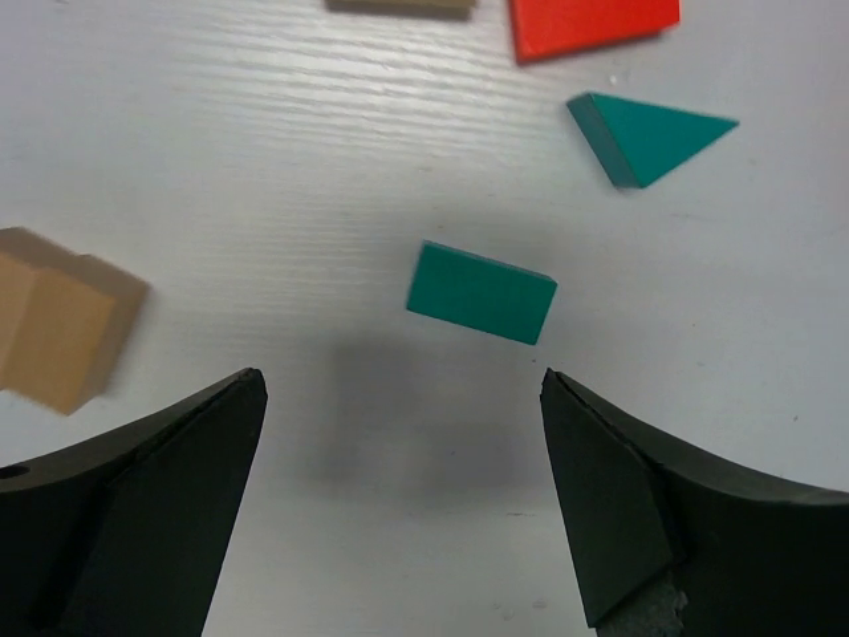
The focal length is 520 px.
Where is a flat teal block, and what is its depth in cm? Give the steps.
Pixel: (480, 291)
Edges: (414, 274), (547, 313)
Size in the image = √((547 - 414)² + (313 - 274)²) = 139 px
Actual size ≈ 5.0 cm
Distance from the camera = focal length × actual size / size in the image = 520 × 5.0 / 139 = 18.7 cm
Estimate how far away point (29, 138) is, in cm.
17.9
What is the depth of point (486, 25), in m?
0.171
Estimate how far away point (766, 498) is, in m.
0.063
